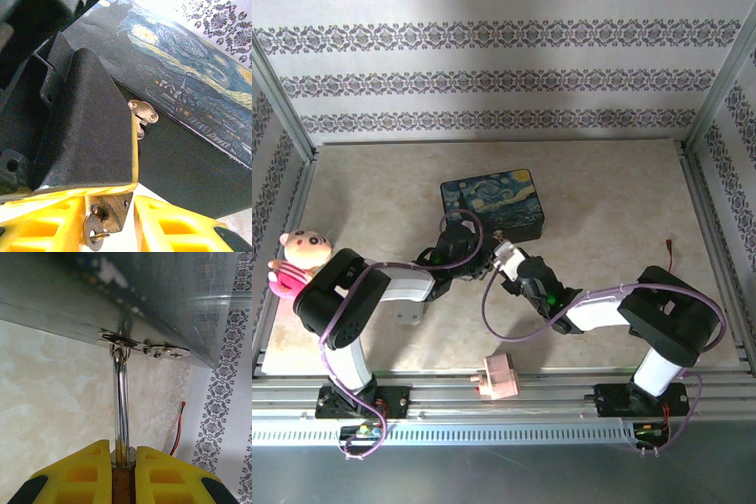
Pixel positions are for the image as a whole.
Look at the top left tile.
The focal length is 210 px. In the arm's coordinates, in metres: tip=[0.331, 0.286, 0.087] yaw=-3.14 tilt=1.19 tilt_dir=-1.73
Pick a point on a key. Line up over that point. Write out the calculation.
Key: pixel (95, 227)
Where the gripper would land: (110, 206)
Offset right in the image: about -0.005 m
Offset up in the image: about -0.008 m
Image right, in the arm's axes = (cos(yaw), sin(yaw)) = (cos(-3.14), sin(-3.14)) = (-1.000, -0.002)
Image up, in the arm's axes = (-sin(yaw), cos(yaw)) = (0.002, -1.000)
Move = offset right * image right + offset up * image up = -0.005 * (-1.000, -0.002) + (-0.008) * (0.002, -1.000) = (0.005, 0.008) m
New position = tip + move = (0.331, 0.286) + (0.005, 0.008) = (0.336, 0.294) m
Length of the move = sqrt(0.005^2 + 0.008^2) = 0.009 m
Lined up before the move (within 0.02 m)? 0.009 < 0.02, so yes
